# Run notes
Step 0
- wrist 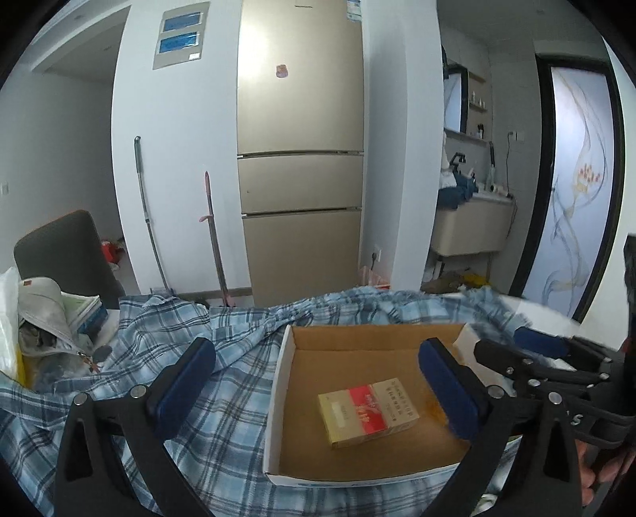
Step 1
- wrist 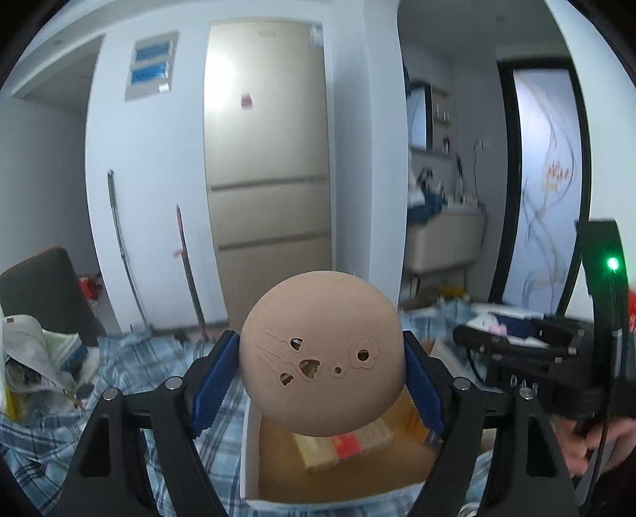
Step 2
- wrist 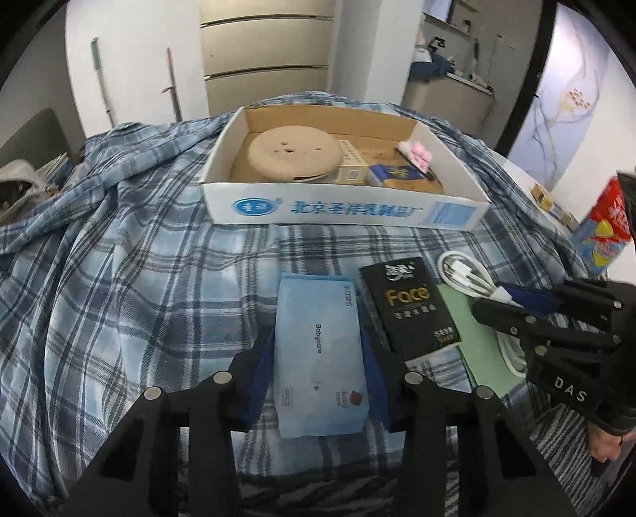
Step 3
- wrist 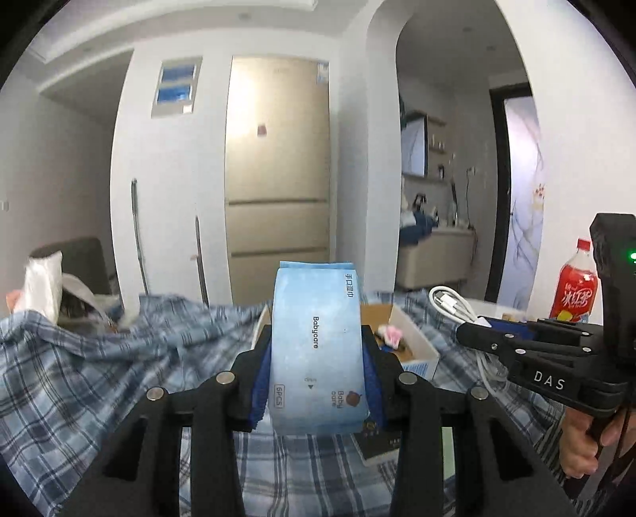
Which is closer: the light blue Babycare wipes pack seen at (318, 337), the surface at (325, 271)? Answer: The light blue Babycare wipes pack seen at (318, 337).
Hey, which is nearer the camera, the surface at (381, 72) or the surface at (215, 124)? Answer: It's the surface at (381, 72).
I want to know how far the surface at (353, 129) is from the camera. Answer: 1408 mm, roughly.
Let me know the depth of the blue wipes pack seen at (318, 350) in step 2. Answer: Close to 111 mm.
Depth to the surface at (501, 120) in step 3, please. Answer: It's about 1335 mm away.
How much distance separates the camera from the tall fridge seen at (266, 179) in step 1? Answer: Its depth is about 926 mm.
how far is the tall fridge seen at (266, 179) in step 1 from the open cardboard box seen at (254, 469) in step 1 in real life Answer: Just about 949 mm.
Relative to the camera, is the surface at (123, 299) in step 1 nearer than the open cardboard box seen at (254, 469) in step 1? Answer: No.
